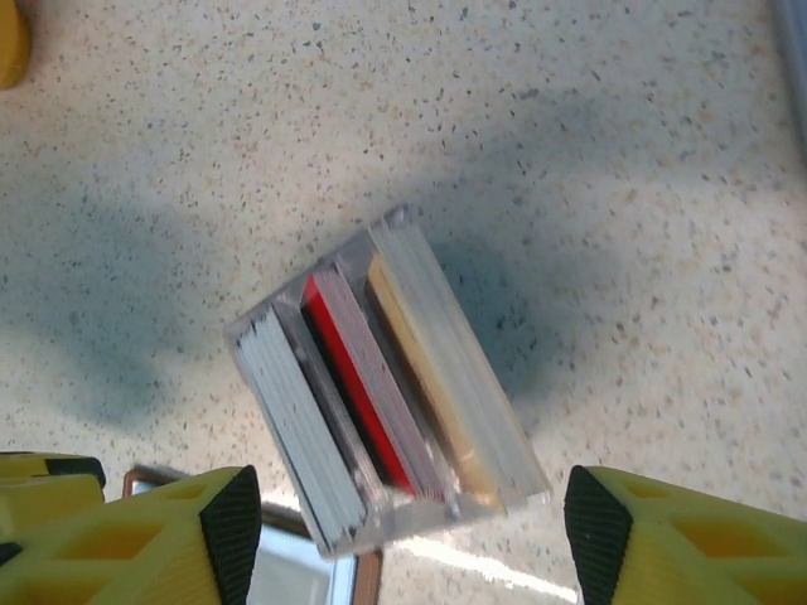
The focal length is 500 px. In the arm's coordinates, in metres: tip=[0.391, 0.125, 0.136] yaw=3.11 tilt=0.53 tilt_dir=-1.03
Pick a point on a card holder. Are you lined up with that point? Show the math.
Card holder: pixel (396, 391)
Where the gripper would land: (466, 425)
Offset right in the image ≈ -0.026 m
Offset up in the image ≈ 0.005 m
Image right, in the arm's axes = (cos(yaw), sin(yaw)) = (cos(3.11), sin(3.11)) = (-1.000, 0.032)
Image up, in the arm's axes = (-sin(yaw), cos(yaw)) = (-0.032, -1.000)
Move = offset right · image right + offset up · image up = -0.026 · (-1.000, 0.032) + 0.005 · (-0.032, -1.000) = (0.026, -0.006) m
New position = tip + move = (0.391, 0.125) + (0.026, -0.006) = (0.417, 0.119) m
Distance to move = √(0.026² + (-0.006)²) = 0.027 m
Lined up (within 0.02 m)? 0.027 ≥ 0.02, so no
